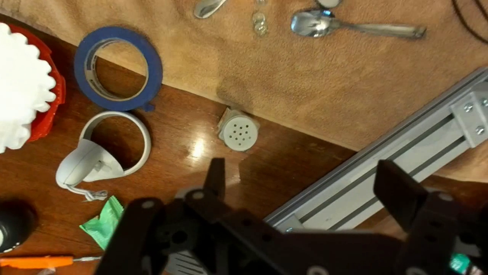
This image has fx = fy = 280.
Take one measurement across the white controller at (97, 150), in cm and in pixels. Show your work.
Physical size ≈ 7.9 cm
Endpoints: (79, 139), (131, 173)
Apparent size = √((131 - 79)² + (173 - 139)²) = 62 px
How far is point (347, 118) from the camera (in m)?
0.432
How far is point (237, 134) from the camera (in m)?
0.319
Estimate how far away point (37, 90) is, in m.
0.328
